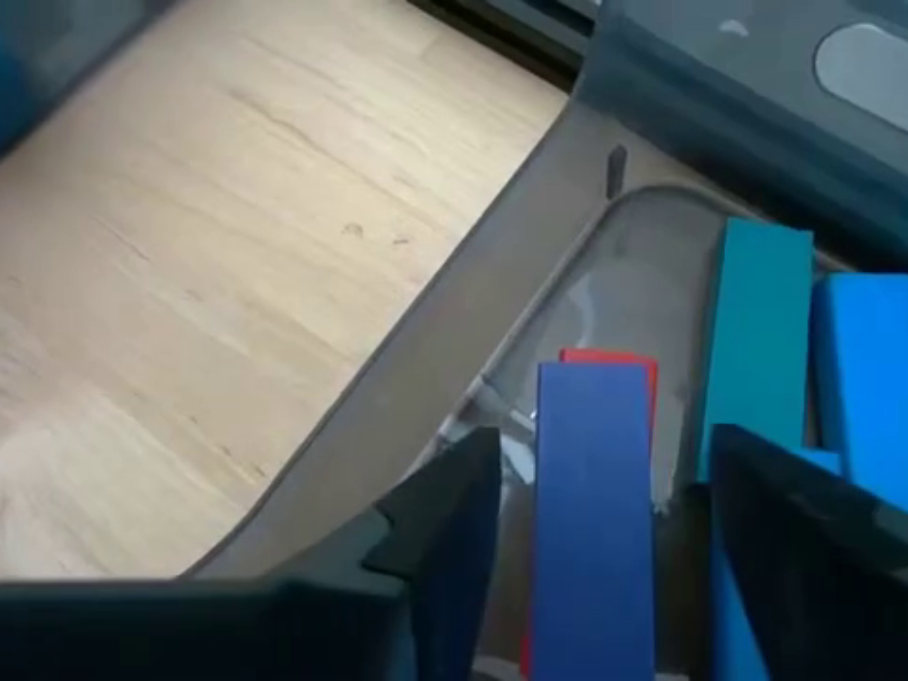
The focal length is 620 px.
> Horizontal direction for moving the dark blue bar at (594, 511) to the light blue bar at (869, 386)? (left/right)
right
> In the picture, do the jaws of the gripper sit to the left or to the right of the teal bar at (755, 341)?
left
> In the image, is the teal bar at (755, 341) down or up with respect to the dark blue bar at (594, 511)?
up
